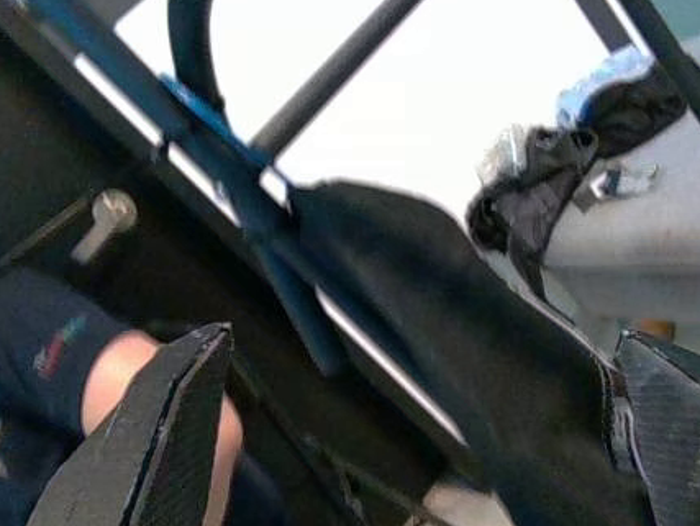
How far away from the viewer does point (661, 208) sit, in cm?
83.4 centimetres.

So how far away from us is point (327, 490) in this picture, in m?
0.951 metres.

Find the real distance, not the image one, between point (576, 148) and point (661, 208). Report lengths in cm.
15.4 centimetres.

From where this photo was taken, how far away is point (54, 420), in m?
0.655 metres.

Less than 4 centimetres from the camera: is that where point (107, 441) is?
No.

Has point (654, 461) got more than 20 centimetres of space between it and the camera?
No.

